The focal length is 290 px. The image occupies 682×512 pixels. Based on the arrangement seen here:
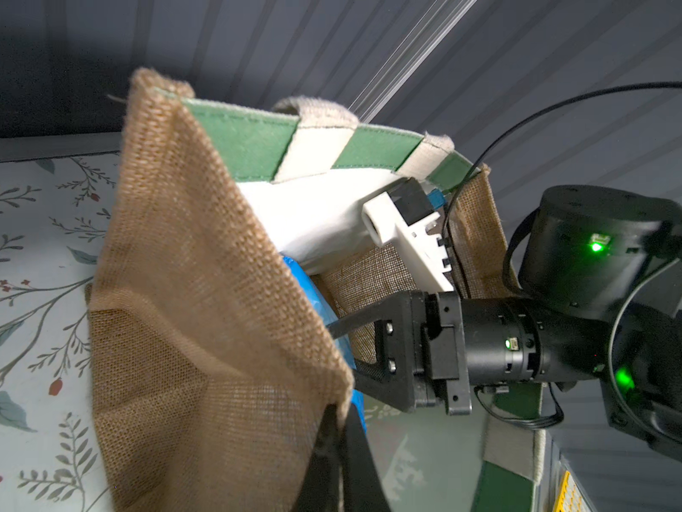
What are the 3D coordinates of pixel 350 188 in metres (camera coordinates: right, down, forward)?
(0.006, -0.040, 0.185)

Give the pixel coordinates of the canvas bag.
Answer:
(205, 310)

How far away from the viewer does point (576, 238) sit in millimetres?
144

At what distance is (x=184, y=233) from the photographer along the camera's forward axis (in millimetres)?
104

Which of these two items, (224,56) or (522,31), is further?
(522,31)

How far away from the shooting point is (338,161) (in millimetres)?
148

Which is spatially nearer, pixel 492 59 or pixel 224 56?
pixel 224 56

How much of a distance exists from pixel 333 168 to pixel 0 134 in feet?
0.997

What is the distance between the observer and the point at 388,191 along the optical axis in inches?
8.18

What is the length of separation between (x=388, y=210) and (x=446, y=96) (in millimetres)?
423

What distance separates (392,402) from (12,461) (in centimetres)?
23.9

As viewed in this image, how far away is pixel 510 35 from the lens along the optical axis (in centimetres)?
44.1

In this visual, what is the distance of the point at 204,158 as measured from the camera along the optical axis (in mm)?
82

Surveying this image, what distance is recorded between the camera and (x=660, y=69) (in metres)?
0.369

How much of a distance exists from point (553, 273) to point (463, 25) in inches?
19.06

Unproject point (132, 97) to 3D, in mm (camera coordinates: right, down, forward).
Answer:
(-58, -41, 78)

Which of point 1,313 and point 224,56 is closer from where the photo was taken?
point 1,313

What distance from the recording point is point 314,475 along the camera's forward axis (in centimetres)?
6.6
